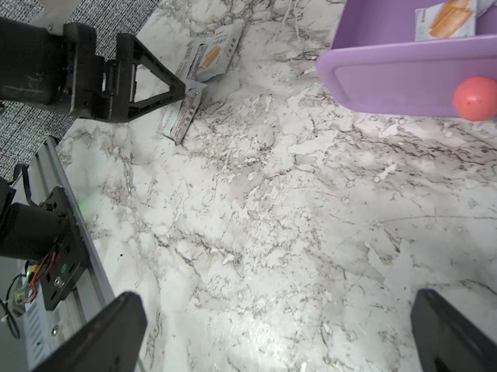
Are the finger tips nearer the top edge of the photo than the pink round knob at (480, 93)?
No.

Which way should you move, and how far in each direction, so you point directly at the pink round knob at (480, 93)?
0.109 m to the right and 0.044 m up.

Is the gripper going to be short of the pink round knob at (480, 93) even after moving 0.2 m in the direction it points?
No.

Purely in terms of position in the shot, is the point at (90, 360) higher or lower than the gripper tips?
Lower.

